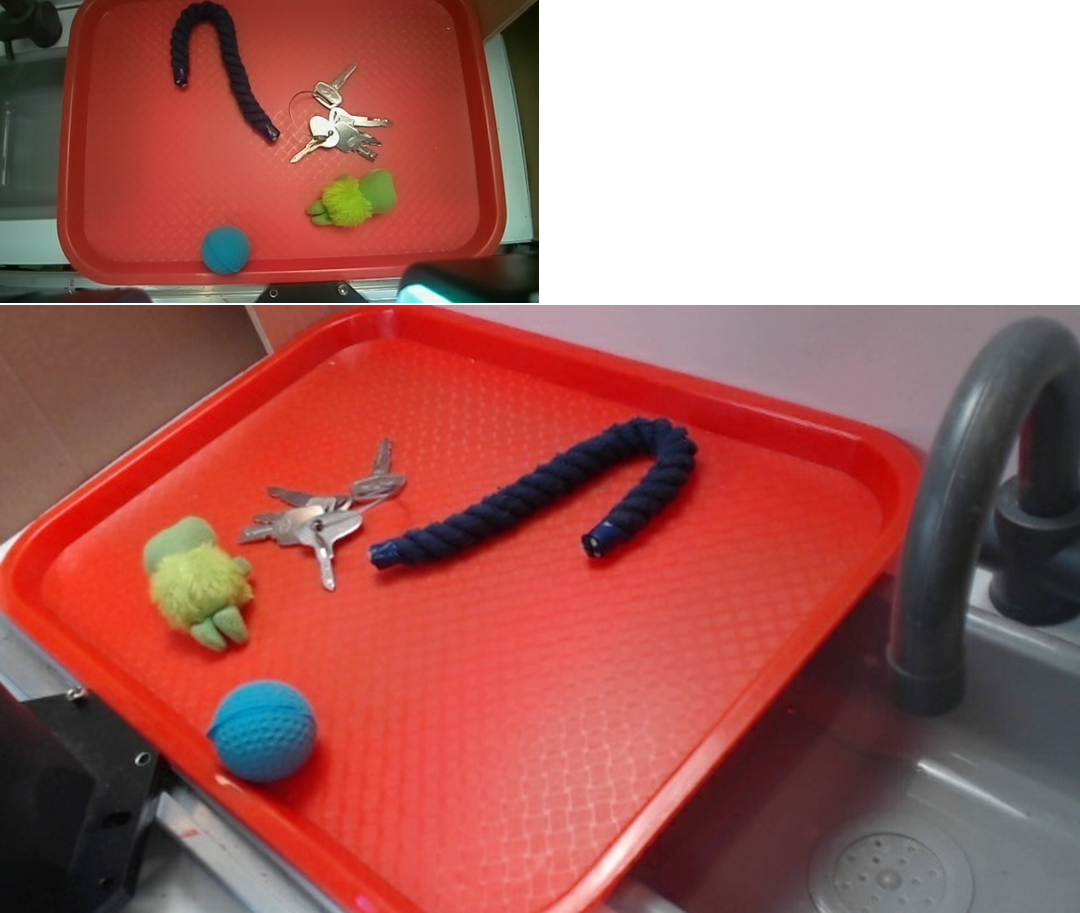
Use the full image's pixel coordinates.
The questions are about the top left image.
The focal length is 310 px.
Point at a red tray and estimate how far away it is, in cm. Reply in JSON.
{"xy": [449, 11], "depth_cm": 31.1}
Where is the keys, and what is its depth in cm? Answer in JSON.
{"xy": [339, 129], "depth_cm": 29.4}
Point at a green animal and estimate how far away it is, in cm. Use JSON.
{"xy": [353, 200], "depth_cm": 27.1}
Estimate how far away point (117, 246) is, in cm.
28.3
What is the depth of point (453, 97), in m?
0.305
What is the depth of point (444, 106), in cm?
30.4
